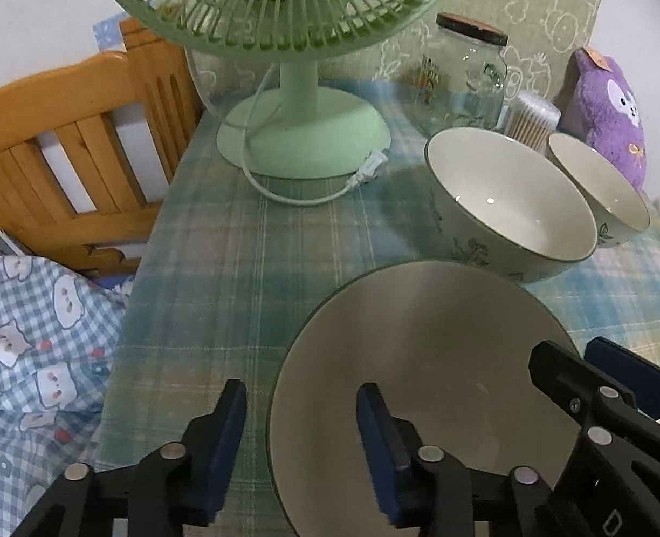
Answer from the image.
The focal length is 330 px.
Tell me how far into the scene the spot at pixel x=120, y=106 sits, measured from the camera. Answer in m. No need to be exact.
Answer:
Looks like 0.34 m.
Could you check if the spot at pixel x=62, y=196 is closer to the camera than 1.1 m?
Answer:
Yes
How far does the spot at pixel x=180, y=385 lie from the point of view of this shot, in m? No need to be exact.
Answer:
I'd estimate 0.16 m.
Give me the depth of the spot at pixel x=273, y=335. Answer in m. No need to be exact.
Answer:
About 0.18 m.
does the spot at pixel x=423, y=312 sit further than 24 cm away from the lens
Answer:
No
